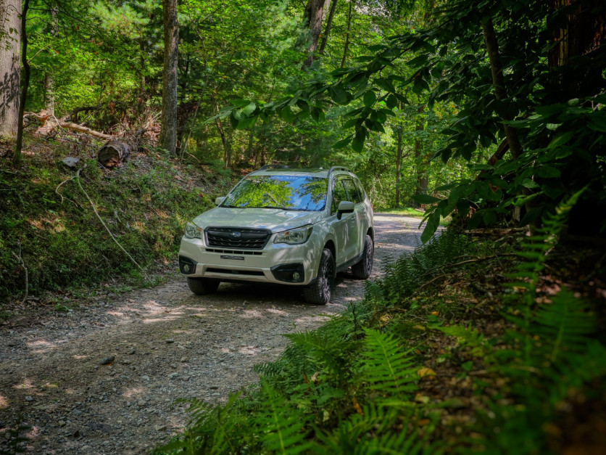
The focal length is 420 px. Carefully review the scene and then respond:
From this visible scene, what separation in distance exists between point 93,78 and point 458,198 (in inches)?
718

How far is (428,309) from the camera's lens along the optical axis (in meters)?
3.02

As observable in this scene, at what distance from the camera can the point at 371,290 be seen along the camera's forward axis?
15.9 feet

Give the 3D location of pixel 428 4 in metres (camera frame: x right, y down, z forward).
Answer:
(1.82, -3.24, 6.23)

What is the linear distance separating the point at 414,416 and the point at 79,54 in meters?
15.5

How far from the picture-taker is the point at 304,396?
2698mm

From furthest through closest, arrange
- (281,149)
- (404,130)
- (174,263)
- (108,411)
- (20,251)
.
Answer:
(404,130)
(281,149)
(174,263)
(20,251)
(108,411)

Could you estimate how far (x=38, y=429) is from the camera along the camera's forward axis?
3.32 metres

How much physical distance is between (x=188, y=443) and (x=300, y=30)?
17.0 m

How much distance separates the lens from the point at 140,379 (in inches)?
168

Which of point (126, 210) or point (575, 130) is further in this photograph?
point (126, 210)

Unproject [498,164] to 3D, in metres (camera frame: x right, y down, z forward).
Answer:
(1.29, -0.42, 2.84)

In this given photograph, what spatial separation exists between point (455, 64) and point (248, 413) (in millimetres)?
3954

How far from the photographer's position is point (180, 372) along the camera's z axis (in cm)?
447

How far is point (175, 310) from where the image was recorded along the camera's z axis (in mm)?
6659

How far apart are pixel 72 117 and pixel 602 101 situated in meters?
15.9

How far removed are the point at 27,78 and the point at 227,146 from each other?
10058 millimetres

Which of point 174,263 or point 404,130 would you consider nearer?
point 174,263

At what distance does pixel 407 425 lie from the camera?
4.43ft

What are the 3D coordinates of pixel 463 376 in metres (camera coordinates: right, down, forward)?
(0.59, 0.54, 1.56)

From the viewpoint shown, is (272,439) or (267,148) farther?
(267,148)

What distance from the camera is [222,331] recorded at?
5694 millimetres

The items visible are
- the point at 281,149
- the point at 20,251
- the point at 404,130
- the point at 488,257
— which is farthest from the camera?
the point at 404,130
